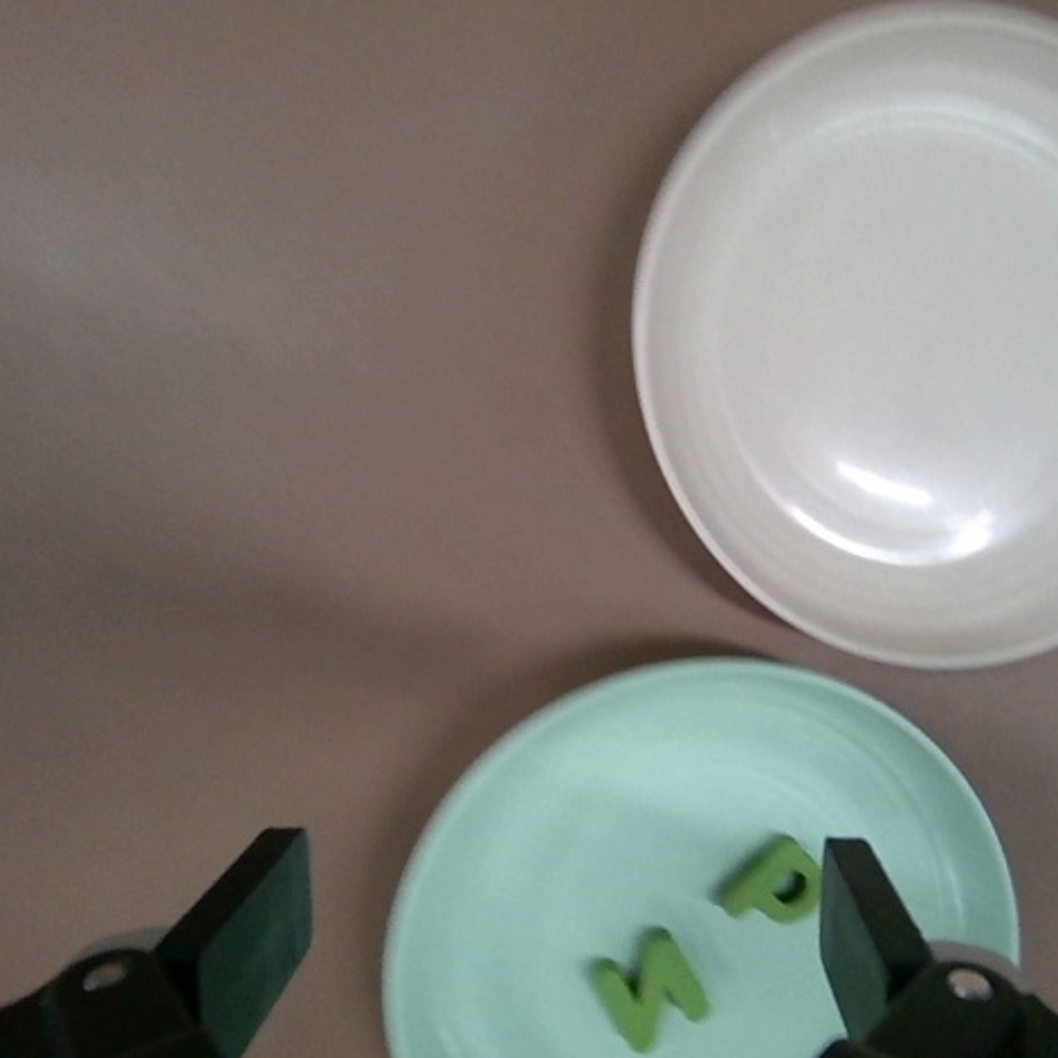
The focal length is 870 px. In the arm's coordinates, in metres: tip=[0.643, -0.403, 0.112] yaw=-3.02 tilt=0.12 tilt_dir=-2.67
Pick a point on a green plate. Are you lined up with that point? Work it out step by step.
Green plate: pixel (598, 830)
Going straight down, the gripper lands at: (551, 738)
Error right in the picture ~ 0.015 m
Error up in the picture ~ -0.032 m
Picture right, in the arm's axes = (cos(yaw), sin(yaw)) = (cos(-3.02), sin(-3.02)) = (-0.993, -0.121)
Picture up, in the arm's axes = (-sin(yaw), cos(yaw)) = (0.121, -0.993)
Move = error right * picture right + error up * picture up = 0.015 * (-0.993, -0.121) + (-0.032) * (0.121, -0.993) = (-0.019, 0.030) m
Target = tip + move = (0.643, -0.403) + (-0.019, 0.030) = (0.624, -0.373) m
Distance to move = sqrt((-0.019)**2 + 0.030**2) = 0.036 m
Lined up (within 0.02 m)? 0.036 >= 0.02, so no
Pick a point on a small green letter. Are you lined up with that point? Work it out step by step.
Small green letter: pixel (663, 971)
Going straight down, the gripper lands at: (551, 738)
Error right in the picture ~ 0.034 m
Error up in the picture ~ -0.078 m
Picture right, in the arm's axes = (cos(yaw), sin(yaw)) = (cos(-3.02), sin(-3.02)) = (-0.993, -0.121)
Picture up, in the arm's axes = (-sin(yaw), cos(yaw)) = (0.121, -0.993)
Move = error right * picture right + error up * picture up = 0.034 * (-0.993, -0.121) + (-0.078) * (0.121, -0.993) = (-0.043, 0.073) m
Target = tip + move = (0.643, -0.403) + (-0.043, 0.073) = (0.600, -0.330) m
Distance to move = sqrt((-0.043)**2 + 0.073**2) = 0.085 m
Lined up (within 0.02 m)? 0.085 >= 0.02, so no
